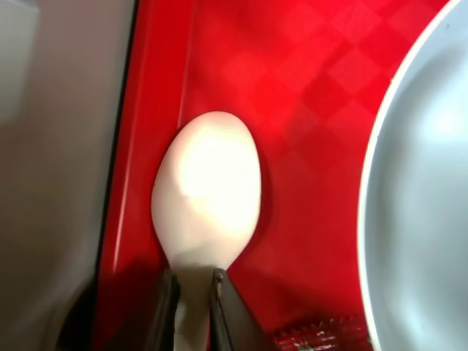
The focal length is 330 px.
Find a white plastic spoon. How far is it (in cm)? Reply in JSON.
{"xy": [206, 195], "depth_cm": 9.5}
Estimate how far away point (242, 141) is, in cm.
10.1
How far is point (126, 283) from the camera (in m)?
0.093
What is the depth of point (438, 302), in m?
0.085
